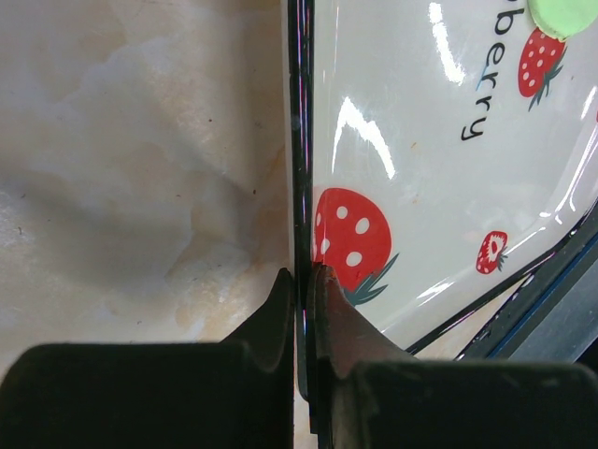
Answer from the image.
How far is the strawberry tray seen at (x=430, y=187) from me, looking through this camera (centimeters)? 18 cm
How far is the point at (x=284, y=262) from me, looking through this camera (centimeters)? 16 cm
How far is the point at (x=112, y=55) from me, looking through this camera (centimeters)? 9 cm
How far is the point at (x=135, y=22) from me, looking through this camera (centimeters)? 9 cm
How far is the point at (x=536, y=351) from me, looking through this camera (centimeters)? 49 cm
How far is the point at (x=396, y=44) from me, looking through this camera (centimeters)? 13 cm
